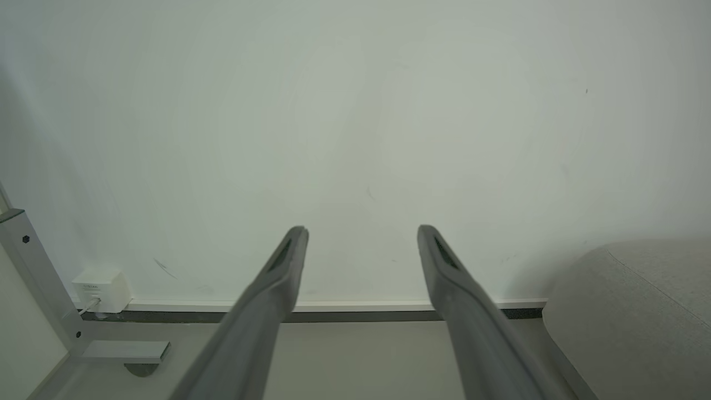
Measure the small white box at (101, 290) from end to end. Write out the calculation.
Real size ≈ 10.8 cm
Edges: (100, 267), (102, 313)
Size in pixels = √((102 − 100)² + (313 − 267)²) = 46 px
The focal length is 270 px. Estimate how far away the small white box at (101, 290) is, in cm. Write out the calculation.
Depth = focal length × real size / size in pixels = 270 × 10.8 / 46 = 63.4 cm
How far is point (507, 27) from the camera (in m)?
0.449
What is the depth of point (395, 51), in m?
0.457
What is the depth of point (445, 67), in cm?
47.2
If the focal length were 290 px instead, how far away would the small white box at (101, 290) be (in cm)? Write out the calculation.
Depth = focal length × real size / size in pixels = 290 × 10.8 / 46 = 68.1 cm
